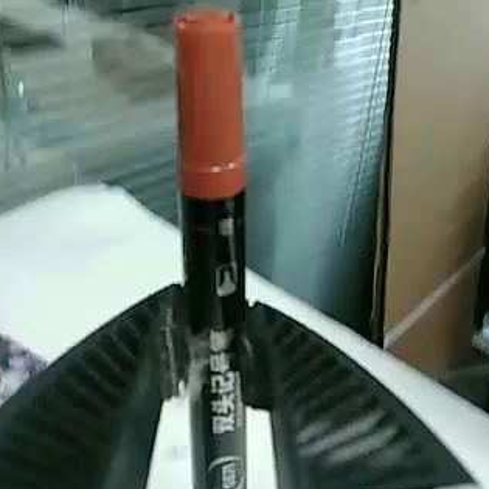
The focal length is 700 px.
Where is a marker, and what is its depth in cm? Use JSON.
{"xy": [207, 277], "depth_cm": 12.5}
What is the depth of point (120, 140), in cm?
85.8
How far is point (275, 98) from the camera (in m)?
1.014
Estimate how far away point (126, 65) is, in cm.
82.6
